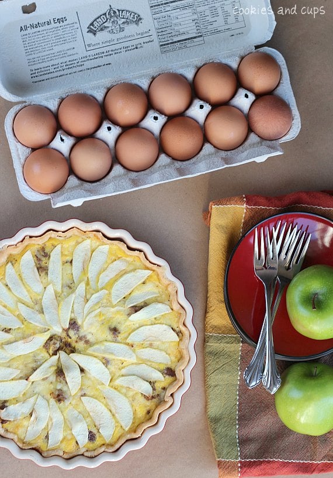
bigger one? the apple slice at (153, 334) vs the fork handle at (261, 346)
fork handle
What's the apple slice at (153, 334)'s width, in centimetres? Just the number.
1.8
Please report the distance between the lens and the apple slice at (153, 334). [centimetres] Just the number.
77.6
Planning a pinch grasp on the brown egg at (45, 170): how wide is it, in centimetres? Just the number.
4.6
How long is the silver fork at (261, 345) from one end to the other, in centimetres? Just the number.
17.3
